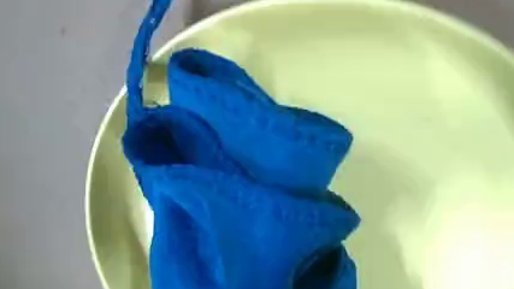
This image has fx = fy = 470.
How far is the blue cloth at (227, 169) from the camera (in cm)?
13.8
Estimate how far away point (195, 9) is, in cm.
16.5
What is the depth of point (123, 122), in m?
0.170
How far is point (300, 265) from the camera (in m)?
0.125
